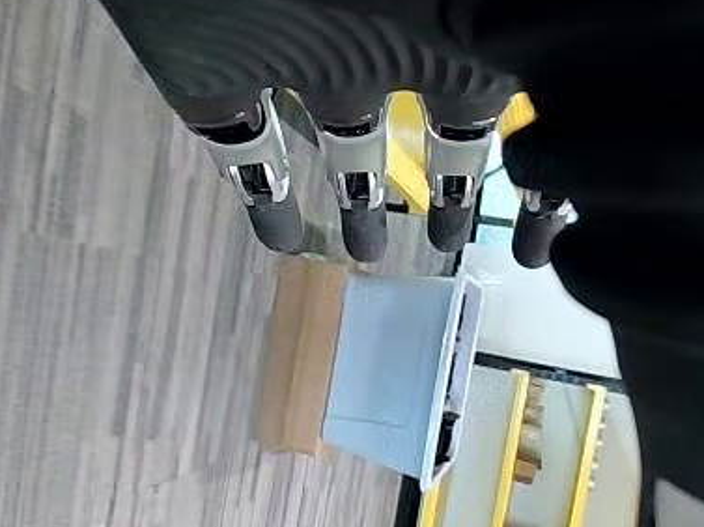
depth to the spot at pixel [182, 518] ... 99.3 cm
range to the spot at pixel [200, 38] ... 12.7 cm
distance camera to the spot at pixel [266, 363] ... 121.4 cm
